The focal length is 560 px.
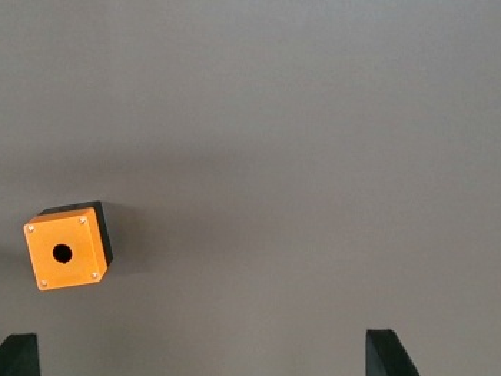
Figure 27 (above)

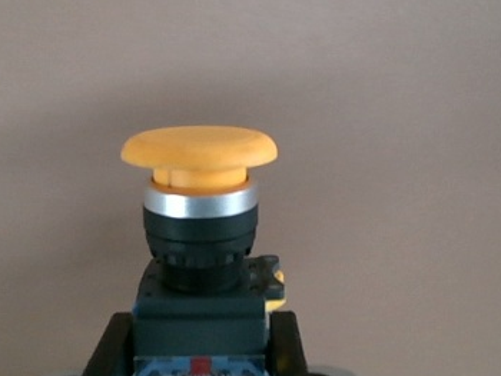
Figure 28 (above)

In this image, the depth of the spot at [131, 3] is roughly 32.2 cm.
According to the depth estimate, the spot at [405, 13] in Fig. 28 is 32.8 cm from the camera.
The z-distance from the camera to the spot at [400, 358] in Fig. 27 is 13.4 cm.
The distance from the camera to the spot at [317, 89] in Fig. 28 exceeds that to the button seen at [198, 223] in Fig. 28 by 19.9 cm.
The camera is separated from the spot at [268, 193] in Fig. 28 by 35.2 cm.
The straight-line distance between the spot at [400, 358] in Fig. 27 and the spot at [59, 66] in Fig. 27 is 58.2 cm.
